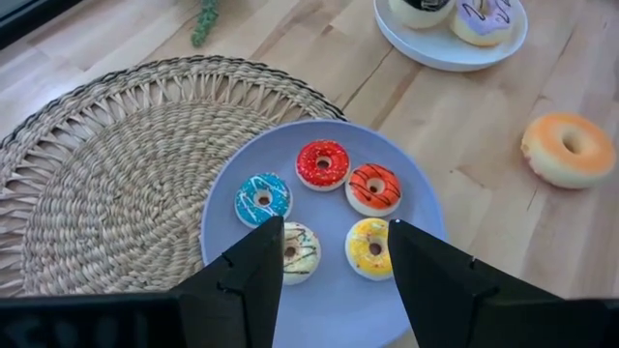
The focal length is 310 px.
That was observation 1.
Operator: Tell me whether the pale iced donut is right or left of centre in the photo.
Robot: Right.
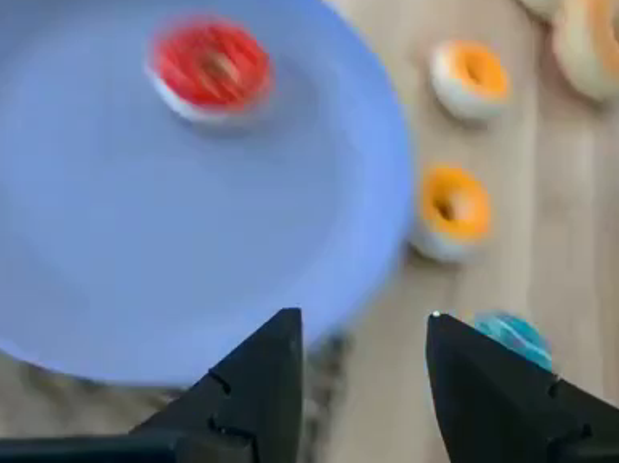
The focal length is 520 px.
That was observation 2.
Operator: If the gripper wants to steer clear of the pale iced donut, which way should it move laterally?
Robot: Left.
